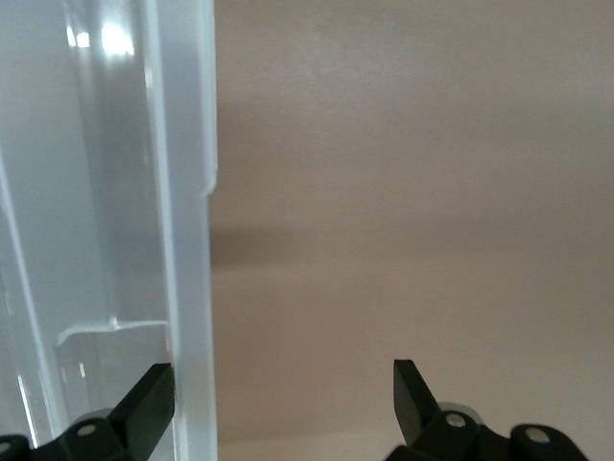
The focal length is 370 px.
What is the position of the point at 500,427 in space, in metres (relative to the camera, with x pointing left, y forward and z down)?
(-0.230, 0.444, 0.236)

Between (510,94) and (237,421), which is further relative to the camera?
(237,421)

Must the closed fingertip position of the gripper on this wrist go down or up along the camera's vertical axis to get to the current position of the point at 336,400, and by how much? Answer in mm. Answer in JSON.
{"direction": "down", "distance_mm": 116}

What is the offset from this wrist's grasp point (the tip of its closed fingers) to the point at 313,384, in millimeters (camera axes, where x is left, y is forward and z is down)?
(-15, 212, 95)

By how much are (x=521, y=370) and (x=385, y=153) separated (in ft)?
0.999

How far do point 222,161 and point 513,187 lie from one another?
25.8cm

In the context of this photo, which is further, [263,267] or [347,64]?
[263,267]

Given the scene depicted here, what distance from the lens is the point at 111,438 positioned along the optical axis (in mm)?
99

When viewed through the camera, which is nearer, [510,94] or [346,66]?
[346,66]

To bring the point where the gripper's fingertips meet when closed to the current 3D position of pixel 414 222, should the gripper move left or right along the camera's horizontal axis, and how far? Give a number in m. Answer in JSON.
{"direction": "right", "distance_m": 0.105}

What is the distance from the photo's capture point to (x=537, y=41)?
0.962 feet

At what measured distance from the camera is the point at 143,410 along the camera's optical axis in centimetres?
12.1

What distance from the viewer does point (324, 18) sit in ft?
0.866

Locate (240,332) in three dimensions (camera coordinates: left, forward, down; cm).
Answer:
(6.4, 34.1, 9.3)

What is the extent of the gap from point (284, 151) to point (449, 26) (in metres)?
0.156

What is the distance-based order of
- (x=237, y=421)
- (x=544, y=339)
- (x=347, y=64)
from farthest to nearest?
1. (x=544, y=339)
2. (x=237, y=421)
3. (x=347, y=64)

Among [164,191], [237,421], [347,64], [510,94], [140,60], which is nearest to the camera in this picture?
[164,191]

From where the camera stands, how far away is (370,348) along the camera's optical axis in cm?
37.1

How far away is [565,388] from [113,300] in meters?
0.501

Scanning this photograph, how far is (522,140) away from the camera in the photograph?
32.0cm

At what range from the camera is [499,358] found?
1.326 ft

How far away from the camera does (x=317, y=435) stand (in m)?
0.400

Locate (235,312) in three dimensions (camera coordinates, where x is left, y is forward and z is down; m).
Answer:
(0.066, 0.333, 0.072)

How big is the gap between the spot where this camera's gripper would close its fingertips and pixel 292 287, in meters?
0.170

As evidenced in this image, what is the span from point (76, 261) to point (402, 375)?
26.3cm

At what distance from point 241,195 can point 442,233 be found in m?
0.184

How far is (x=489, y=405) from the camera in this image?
428mm
